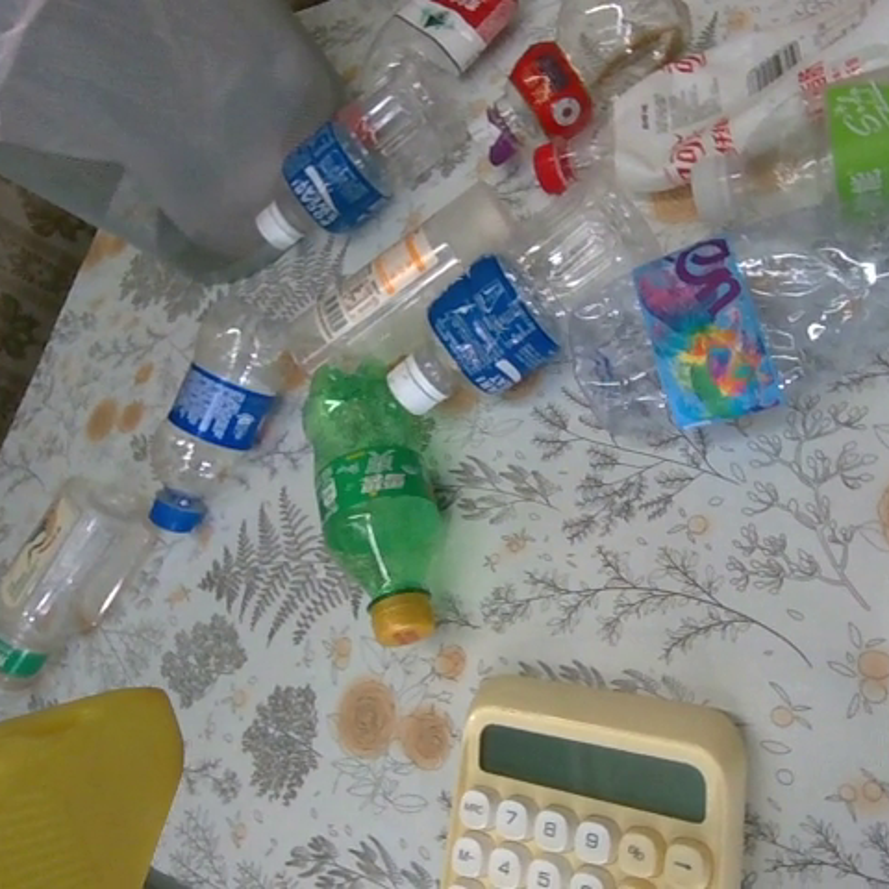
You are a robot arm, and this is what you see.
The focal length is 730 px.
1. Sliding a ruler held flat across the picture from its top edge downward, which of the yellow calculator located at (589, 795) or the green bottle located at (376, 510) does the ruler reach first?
the green bottle
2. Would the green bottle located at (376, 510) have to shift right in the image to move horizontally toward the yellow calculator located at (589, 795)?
yes
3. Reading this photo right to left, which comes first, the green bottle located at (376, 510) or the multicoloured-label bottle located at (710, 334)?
the multicoloured-label bottle
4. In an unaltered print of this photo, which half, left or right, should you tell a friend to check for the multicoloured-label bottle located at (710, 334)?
right
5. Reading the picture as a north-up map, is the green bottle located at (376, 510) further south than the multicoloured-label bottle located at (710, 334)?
yes
